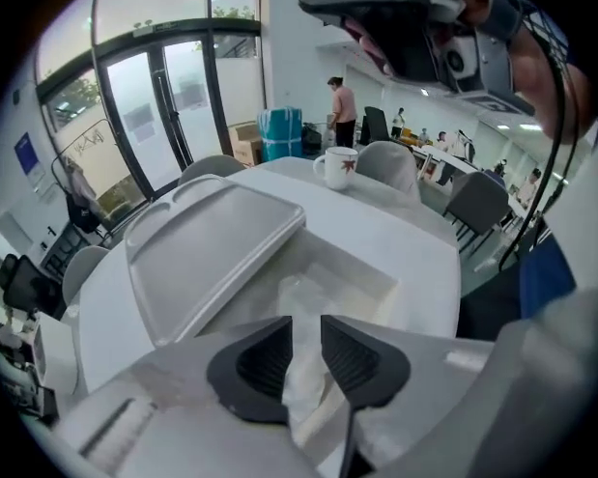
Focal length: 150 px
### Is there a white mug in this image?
yep

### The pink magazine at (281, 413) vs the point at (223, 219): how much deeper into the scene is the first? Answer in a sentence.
This image doesn't seem to have a pink magazine in it.

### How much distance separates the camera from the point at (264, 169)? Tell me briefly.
Close to 44.1 cm.

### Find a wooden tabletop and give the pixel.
I can't answer that: there isn't a wooden tabletop in the photo.

